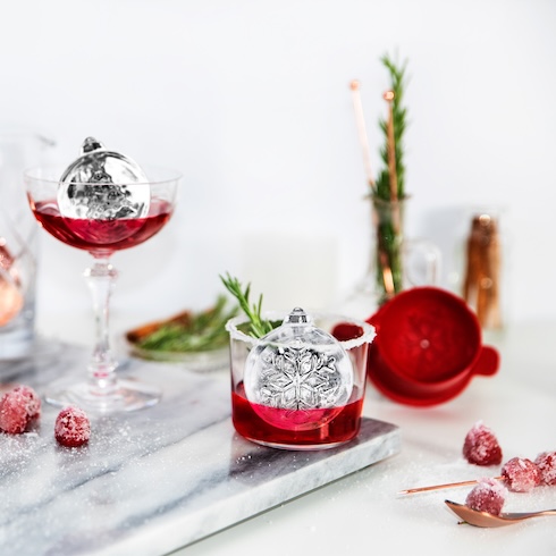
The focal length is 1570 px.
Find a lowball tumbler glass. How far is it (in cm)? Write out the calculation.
Position in the image: (296, 378)
Edge pixels: (232, 418), (365, 360)
Span in pixels = √((365 - 232)² + (418 - 360)²) = 145 px
True span ≈ 9.2 cm
Depth = focal length × true span / span in pixels = 1570 × 9.2 / 145 = 99.6 cm
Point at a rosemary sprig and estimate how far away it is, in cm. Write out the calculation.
Position in the image: (397, 132)
Edge pixels: (388, 200), (397, 65)
Span in pixels = √((397 - 388)² + (200 - 65)²) = 135 px
True span ≈ 10.3 cm
Depth = focal length × true span / span in pixels = 1570 × 10.3 / 135 = 119.8 cm
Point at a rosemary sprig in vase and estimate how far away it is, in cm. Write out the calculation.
Position in the image: (387, 182)
Edge pixels: (382, 302), (387, 57)
Span in pixels = √((387 - 382)² + (302 - 57)²) = 245 px
True span ≈ 18.6 cm
Depth = focal length × true span / span in pixels = 1570 × 18.6 / 245 = 119.2 cm
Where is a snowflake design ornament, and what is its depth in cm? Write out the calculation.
Position in the image: (298, 375)
Edge pixels: (297, 308), (298, 429)
Span in pixels = √((298 - 297)² + (429 - 308)²) = 121 px
True span ≈ 7.5 cm
Depth = focal length × true span / span in pixels = 1570 × 7.5 / 121 = 97.3 cm
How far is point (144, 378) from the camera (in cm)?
113.7
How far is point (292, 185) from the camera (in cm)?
138.7
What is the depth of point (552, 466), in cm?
98.3
